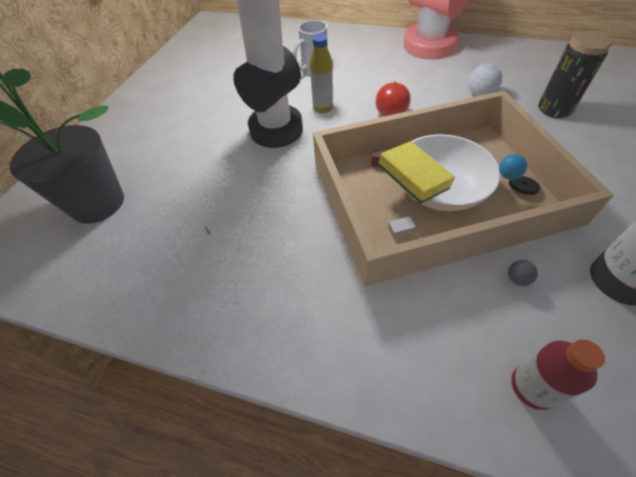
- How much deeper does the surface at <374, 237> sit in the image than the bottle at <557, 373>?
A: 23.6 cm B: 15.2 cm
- A
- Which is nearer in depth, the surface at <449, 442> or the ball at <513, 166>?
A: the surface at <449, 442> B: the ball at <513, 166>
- A
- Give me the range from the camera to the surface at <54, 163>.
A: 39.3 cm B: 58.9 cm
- B
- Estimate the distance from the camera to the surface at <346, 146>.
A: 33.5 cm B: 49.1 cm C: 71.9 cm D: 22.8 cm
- C
